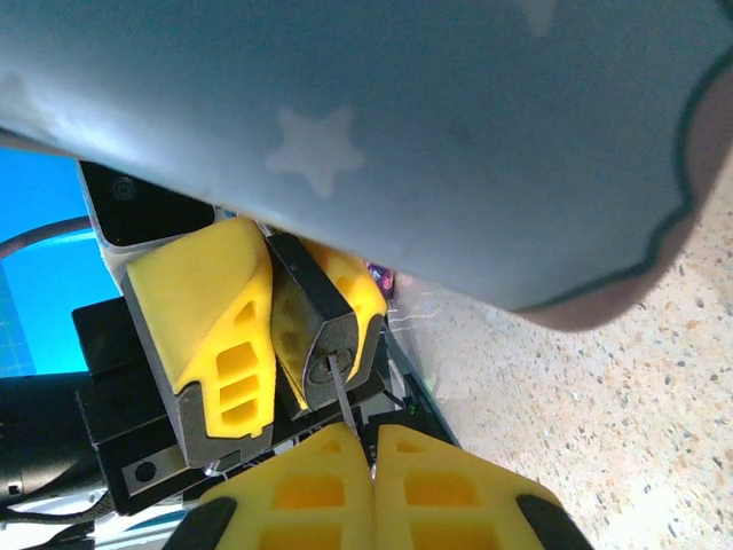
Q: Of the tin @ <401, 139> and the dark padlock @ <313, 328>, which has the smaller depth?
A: The closer one is the tin.
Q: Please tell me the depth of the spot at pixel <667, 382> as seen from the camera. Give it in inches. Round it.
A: Estimated at 5 in.
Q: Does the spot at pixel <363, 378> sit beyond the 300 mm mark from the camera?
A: No.
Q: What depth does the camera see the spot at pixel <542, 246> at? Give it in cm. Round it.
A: It's 4 cm away.
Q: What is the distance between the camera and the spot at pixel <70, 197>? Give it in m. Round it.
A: That's 0.70 m.
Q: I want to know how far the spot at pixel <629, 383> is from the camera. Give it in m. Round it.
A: It's roughly 0.14 m from the lens.
